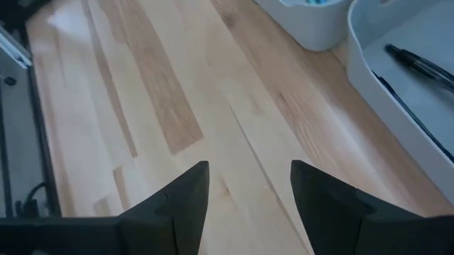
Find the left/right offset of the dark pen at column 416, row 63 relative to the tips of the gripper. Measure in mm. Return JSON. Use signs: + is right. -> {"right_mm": 154}
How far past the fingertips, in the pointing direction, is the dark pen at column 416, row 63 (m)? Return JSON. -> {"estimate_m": 0.111}
